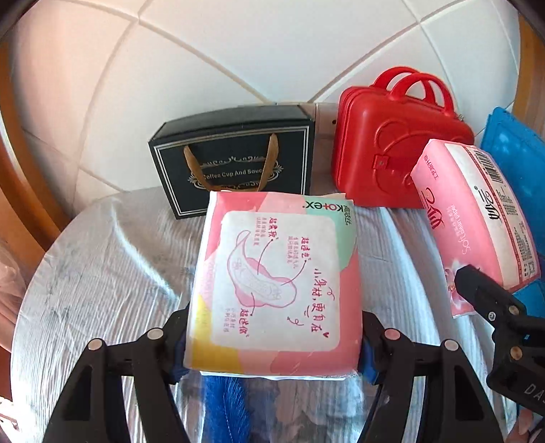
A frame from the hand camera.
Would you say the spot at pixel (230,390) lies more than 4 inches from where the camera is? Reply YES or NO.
YES
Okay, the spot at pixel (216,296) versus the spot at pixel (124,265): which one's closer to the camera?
the spot at pixel (216,296)
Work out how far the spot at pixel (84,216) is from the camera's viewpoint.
18.1 inches
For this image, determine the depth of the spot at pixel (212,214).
3.8 inches
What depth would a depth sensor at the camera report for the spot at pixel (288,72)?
14.5 inches
